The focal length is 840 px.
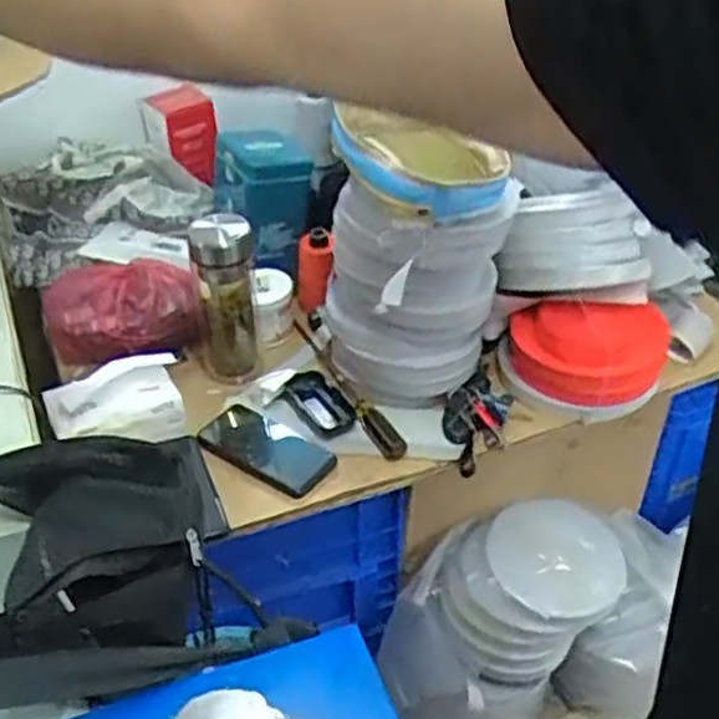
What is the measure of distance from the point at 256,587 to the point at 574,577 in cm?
40.2

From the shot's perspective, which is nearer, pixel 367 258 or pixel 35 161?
pixel 367 258

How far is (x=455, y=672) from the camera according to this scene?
107.9cm

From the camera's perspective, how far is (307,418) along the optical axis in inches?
42.09

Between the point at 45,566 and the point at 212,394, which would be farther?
the point at 212,394

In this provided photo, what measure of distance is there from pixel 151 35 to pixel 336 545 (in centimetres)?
69.8

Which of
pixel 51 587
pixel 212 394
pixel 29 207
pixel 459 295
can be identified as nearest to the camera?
pixel 51 587

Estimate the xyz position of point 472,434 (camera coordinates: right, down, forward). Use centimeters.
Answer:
(13.3, 8.9, 100.1)

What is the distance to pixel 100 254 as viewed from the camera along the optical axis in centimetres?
118.4

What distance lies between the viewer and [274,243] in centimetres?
121.2

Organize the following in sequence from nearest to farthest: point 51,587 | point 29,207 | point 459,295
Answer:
1. point 51,587
2. point 459,295
3. point 29,207

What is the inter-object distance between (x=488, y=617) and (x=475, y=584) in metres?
0.044

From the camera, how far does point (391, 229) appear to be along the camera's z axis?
882 mm

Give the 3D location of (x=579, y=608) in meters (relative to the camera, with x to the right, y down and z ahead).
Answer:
(0.273, 0.310, 1.051)

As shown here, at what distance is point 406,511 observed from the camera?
1.078m

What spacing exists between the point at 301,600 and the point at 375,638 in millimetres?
203

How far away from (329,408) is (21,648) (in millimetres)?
670

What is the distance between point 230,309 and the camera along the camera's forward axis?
1.086 metres

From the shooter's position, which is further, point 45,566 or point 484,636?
point 484,636

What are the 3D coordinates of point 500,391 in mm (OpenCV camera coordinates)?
(178, 40, 1070)

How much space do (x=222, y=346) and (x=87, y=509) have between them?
58.0cm

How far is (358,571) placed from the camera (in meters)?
1.097

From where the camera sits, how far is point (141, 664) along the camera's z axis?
416 millimetres
